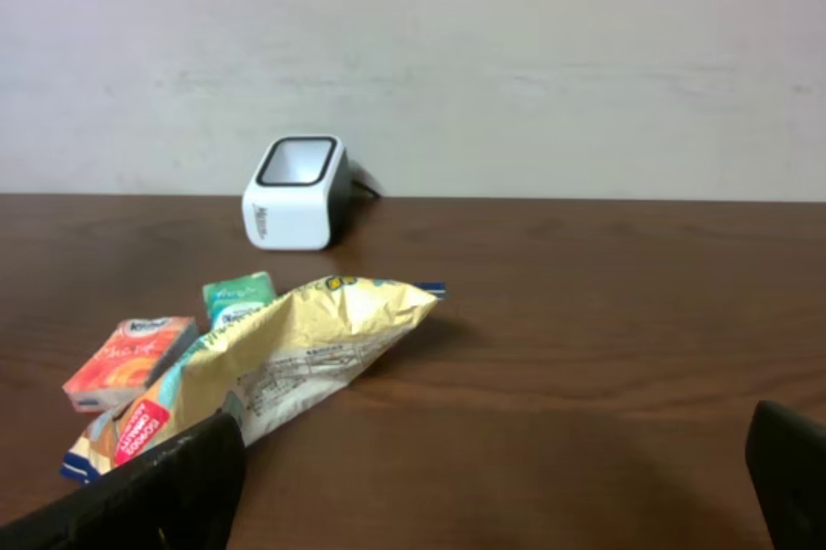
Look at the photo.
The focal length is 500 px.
The gripper's remaining advance to be level with the snack packet located at (x=260, y=368) is 15.9 cm.
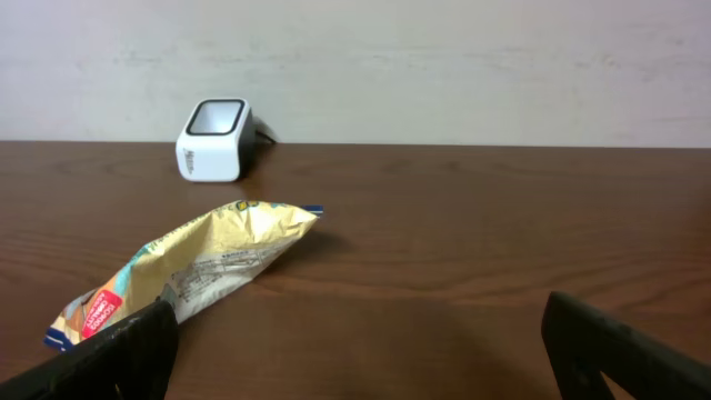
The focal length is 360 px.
The gripper's remaining advance to be level with the snack packet is 16.0 cm.
